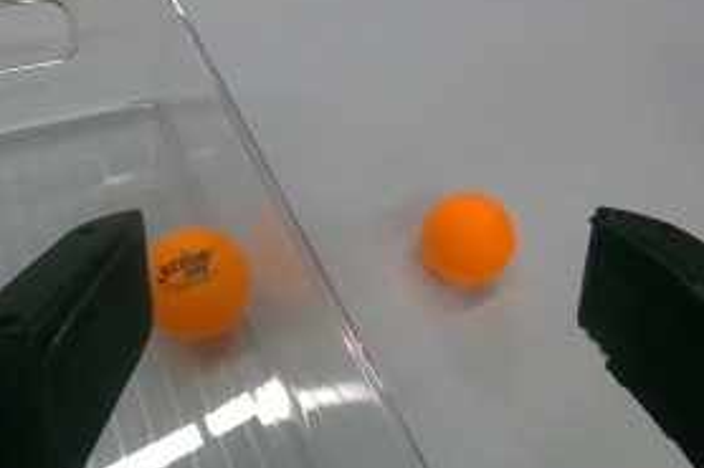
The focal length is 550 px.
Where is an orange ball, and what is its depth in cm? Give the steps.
Location: (201, 279)
Edge pixels: (200, 226), (200, 337)
Size in pixels = 337 - 226 = 111 px
Physical size ~ 3.9 cm
Distance from the camera = focal length * physical size / size in pixels = 550 * 3.9 / 111 = 19.3 cm
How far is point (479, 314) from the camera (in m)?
0.242
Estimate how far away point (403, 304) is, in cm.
23.9
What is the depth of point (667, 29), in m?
0.411
